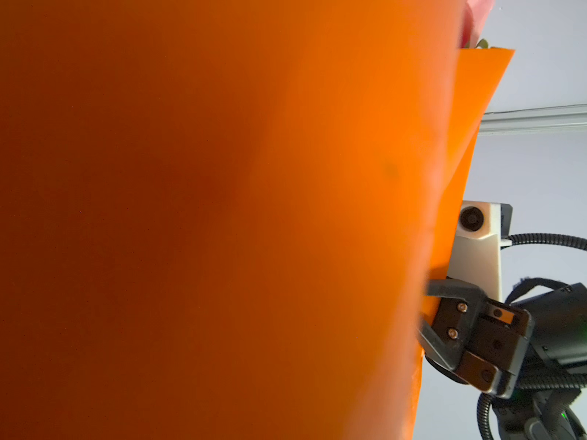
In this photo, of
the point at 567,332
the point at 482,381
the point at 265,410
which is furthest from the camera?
the point at 567,332

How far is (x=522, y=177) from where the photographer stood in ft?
1.721

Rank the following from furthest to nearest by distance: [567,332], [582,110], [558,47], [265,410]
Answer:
[582,110], [558,47], [567,332], [265,410]

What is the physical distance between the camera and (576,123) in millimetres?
466

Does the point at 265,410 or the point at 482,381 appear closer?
the point at 265,410

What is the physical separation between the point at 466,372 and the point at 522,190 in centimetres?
52.0

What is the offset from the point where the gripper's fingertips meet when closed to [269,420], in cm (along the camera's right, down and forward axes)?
(-0.9, 2.1, 0.0)

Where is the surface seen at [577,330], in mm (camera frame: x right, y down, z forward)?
(237, 86, 206)

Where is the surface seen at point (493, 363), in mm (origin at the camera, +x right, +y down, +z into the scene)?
(148, 100, 184)

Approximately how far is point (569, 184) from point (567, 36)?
312mm

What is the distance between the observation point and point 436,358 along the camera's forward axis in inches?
7.71

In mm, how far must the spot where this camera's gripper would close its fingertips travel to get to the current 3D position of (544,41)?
478

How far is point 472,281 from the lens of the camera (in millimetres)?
225

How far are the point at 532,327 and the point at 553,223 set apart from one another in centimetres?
47.9

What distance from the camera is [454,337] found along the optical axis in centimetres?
19.6

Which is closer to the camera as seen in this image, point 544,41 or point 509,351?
point 509,351

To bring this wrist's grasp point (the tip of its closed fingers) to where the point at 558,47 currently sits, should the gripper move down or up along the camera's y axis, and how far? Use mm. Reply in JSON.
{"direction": "up", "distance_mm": 266}

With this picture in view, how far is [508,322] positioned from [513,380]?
3.8 cm

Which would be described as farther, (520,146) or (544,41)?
(520,146)

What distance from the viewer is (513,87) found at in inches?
17.20

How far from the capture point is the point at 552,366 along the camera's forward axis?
22.4 centimetres

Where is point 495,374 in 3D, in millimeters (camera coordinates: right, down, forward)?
(145, 104, 178)

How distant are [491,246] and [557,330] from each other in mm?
88

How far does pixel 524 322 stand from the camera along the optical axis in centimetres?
18.9

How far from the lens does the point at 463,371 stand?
192mm

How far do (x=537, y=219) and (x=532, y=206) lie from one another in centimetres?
2.6
